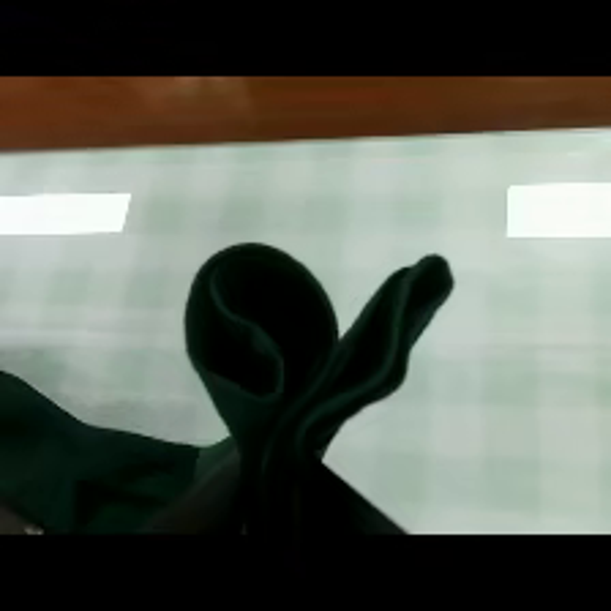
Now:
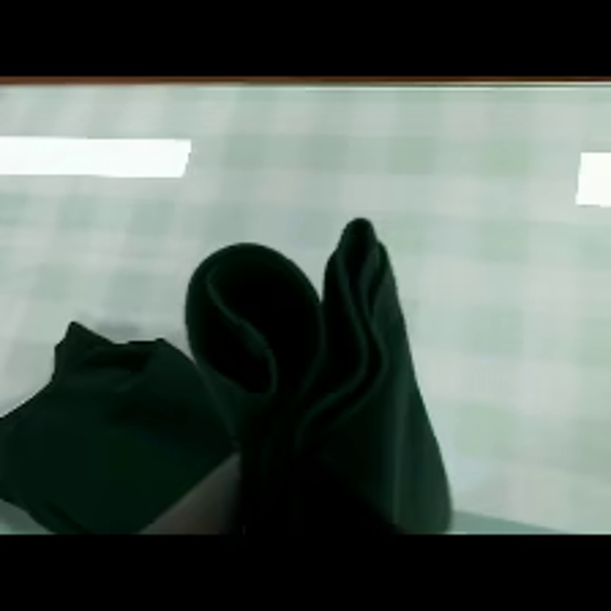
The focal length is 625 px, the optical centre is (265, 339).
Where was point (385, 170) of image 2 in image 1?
[295, 228]
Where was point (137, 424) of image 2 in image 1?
[59, 505]
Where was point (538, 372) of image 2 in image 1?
[453, 416]
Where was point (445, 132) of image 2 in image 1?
[349, 189]
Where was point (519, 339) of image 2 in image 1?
[433, 385]
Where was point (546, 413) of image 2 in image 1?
[464, 456]
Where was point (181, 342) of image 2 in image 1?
[103, 414]
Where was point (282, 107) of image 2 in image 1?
[191, 173]
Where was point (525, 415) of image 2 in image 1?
[444, 460]
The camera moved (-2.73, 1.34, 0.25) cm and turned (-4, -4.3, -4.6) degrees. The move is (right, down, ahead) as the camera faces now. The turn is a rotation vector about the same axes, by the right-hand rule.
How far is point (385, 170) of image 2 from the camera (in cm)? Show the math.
Match in image 1: (295, 228)
Lens distortion: small
Corrected for the turn = (295, 228) rotated by (4, 4.3, 4.6) degrees = (354, 186)
Disparity in x = 354 - 385 = -31 px
Pixels from centre = 354 - 265 = 89 px
Depth = (focal length · move right - pixels from centre · move ahead) / disparity = (625 · (-2.73) - 89 · 0.25) / (-31) = (-1706.25 - 22.25) / (-31) = -1728.5 / (-31) = 55.8 cm
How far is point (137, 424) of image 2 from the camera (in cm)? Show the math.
Match in image 1: (59, 505)
Lens distortion: small
Corrected for the turn = (59, 505) rotated by (4, 4.3, 4.6) degrees = (102, 442)
Disparity in x = 102 - 137 = -35 px
Pixels from centre = 102 - 265 = -163 px
Depth = (focal length · move right - pixels from centre · move ahead) / disparity = (625 · (-2.73) - (-163) · 0.25) / (-35) = (-1706.25 - (-40.75)) / (-35) = -1665.5 / (-35) = 47.6 cm
